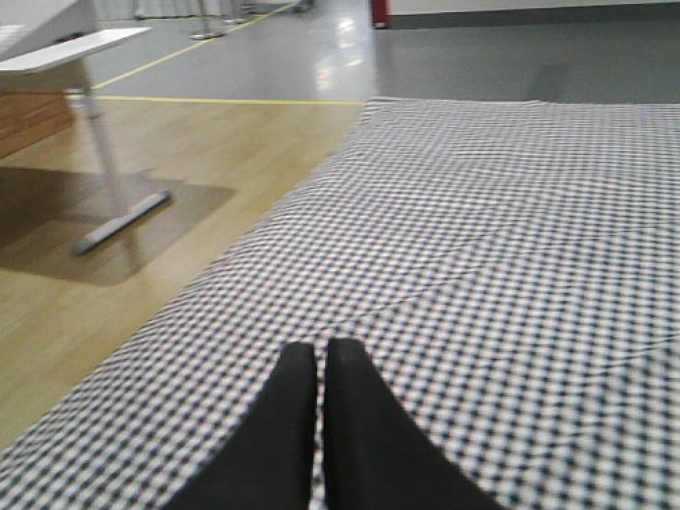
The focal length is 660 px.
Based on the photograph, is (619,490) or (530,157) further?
(530,157)

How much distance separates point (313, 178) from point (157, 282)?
2.965 ft

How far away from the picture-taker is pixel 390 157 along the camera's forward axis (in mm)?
1485

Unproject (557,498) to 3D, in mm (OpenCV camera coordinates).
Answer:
(200, 224, 639)

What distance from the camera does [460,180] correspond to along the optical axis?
4.353 ft

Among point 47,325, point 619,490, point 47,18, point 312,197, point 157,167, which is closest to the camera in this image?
point 619,490

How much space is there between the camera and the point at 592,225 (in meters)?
1.101

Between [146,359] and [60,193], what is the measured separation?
2221 millimetres

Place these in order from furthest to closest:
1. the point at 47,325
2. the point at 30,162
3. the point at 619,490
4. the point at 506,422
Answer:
1. the point at 30,162
2. the point at 47,325
3. the point at 506,422
4. the point at 619,490

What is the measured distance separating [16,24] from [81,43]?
9.44 inches

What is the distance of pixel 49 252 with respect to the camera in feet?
7.848

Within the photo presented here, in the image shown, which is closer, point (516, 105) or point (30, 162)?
point (516, 105)

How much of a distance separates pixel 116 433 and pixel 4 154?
3133 mm

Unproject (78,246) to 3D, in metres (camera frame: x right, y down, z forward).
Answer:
(-0.935, -0.032, 2.375)

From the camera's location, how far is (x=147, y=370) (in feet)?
2.963

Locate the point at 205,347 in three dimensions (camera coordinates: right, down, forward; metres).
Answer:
(-0.185, 0.127, 0.922)

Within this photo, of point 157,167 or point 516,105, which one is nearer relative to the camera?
point 516,105

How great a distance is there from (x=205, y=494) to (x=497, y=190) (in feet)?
4.060

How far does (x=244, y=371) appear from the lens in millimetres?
863

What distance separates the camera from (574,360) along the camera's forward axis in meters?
0.813

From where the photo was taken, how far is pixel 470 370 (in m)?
0.820

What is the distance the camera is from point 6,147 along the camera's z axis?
3462 mm

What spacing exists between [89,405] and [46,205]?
2.173 metres
